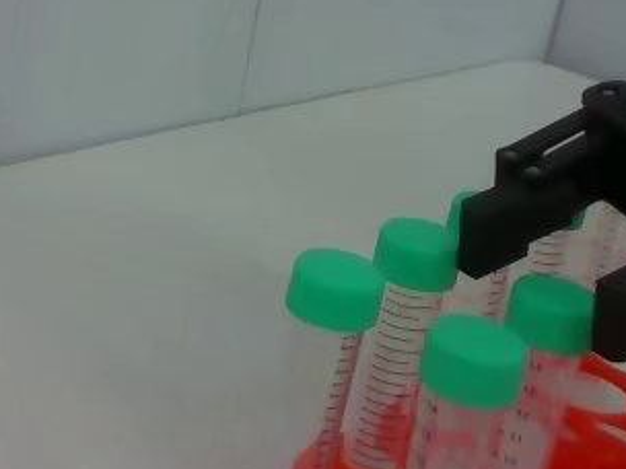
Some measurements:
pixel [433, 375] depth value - 25.8 centimeters
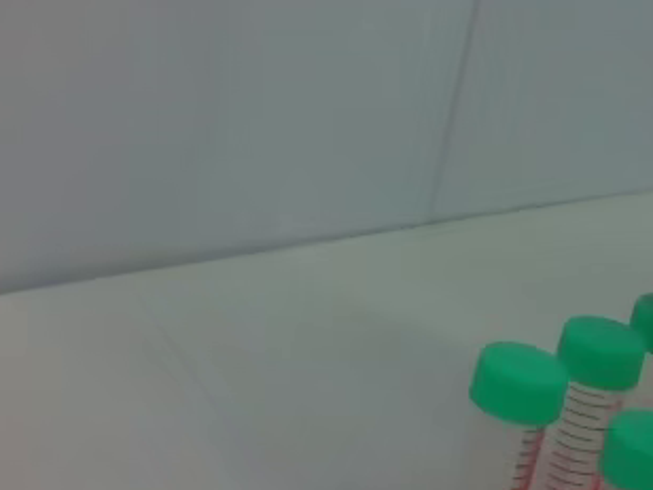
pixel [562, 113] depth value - 79.4 centimeters
